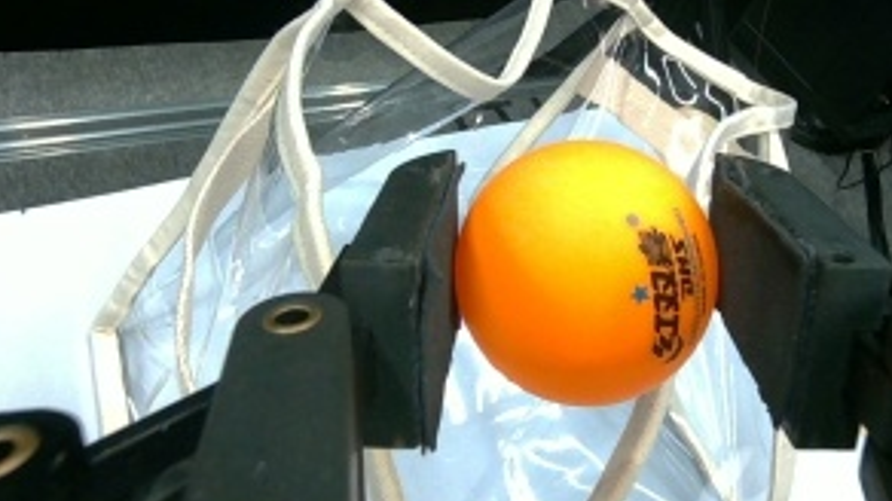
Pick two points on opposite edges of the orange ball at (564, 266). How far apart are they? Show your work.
Actual size ~ 3.4 cm
Endpoints: (462, 232), (711, 315)
Apparent size = sqrt((711 - 462)**2 + (315 - 232)**2) = 262 px
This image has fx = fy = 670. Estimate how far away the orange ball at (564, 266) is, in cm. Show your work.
Depth = focal length * actual size / apparent size = 670 * 3.4 / 262 = 8.7 cm
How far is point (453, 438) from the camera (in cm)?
30.9
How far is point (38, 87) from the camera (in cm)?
111.8
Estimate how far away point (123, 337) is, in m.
0.299
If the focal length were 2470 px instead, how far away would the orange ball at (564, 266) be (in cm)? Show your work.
Depth = focal length * actual size / apparent size = 2470 * 3.4 / 262 = 32.1 cm
